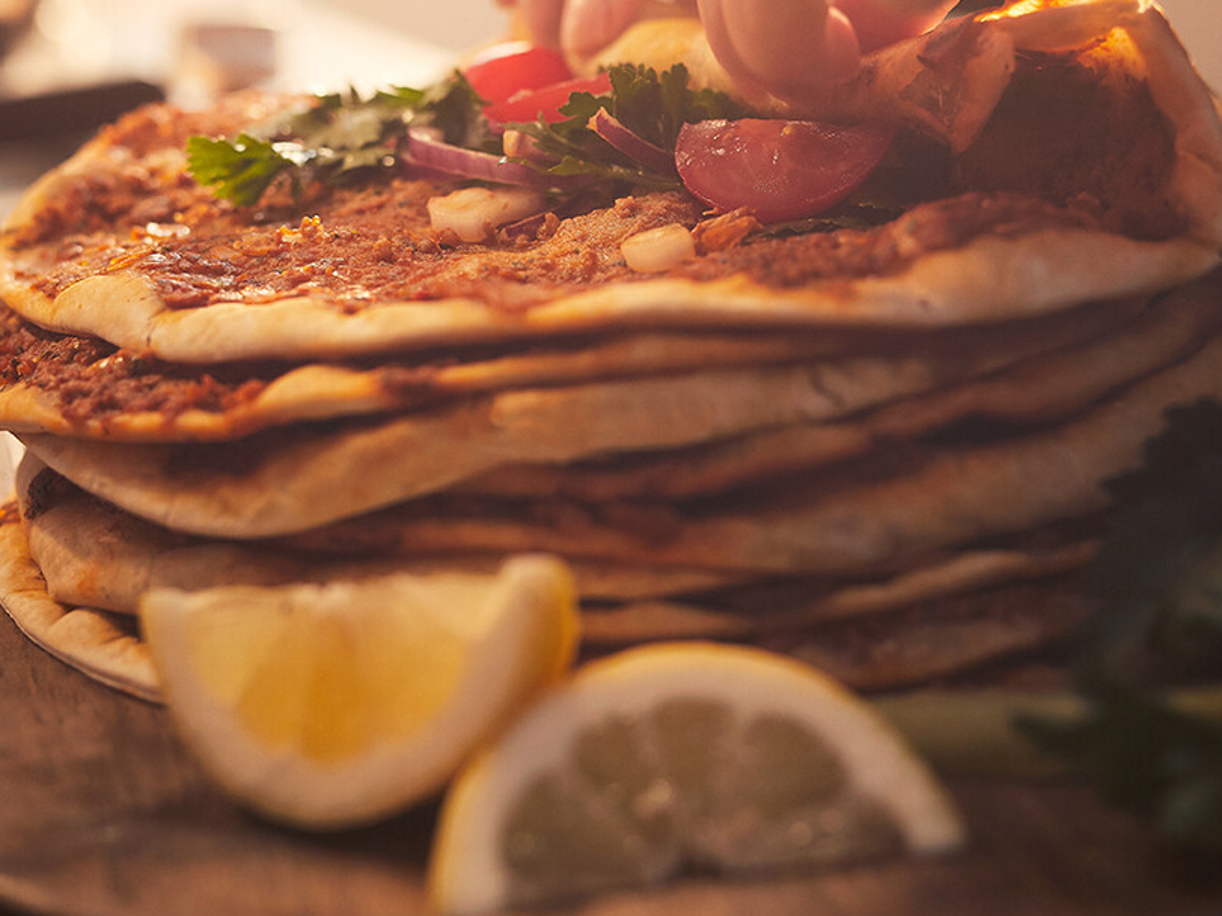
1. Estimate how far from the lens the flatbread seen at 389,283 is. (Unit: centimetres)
38.0
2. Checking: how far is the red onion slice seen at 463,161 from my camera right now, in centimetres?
43.1
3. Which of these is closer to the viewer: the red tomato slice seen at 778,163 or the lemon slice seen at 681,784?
lemon slice
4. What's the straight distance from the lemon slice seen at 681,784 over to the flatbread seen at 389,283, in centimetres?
10.6
